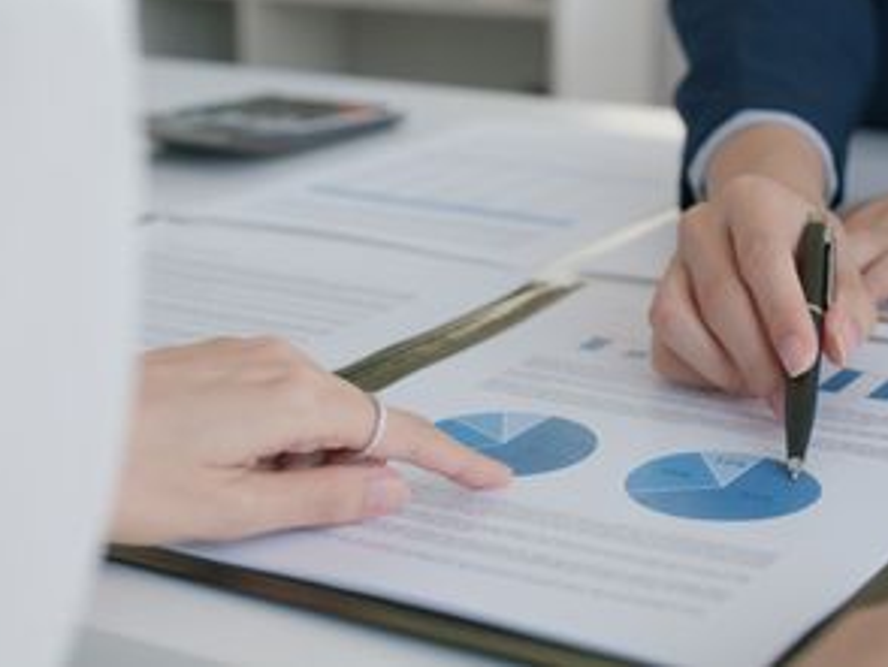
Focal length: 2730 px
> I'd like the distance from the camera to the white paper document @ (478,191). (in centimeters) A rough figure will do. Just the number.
158
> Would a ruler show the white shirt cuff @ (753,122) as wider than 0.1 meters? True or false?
False
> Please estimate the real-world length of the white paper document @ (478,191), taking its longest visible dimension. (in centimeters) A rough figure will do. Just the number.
27
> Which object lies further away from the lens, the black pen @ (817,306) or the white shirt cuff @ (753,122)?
white shirt cuff
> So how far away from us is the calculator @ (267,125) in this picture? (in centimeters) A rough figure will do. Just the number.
171
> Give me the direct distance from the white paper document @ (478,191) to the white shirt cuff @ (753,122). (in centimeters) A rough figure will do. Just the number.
17
